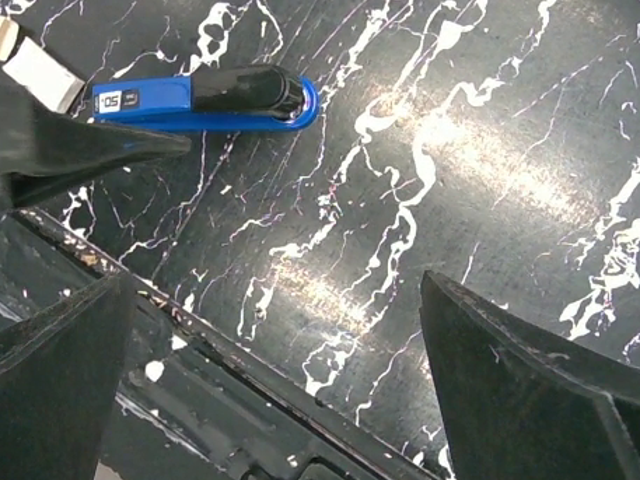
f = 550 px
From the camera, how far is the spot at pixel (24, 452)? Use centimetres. I'd estimate 8.6 cm.
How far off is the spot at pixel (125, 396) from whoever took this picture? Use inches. Close to 16.0 in.
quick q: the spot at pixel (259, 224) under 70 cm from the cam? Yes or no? Yes.
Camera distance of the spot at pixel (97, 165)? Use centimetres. The camera is 21.5 cm from the spot at pixel (97, 165).
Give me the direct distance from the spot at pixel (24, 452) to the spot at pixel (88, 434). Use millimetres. approx 29 mm
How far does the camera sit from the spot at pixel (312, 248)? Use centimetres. That's 37.9 cm.
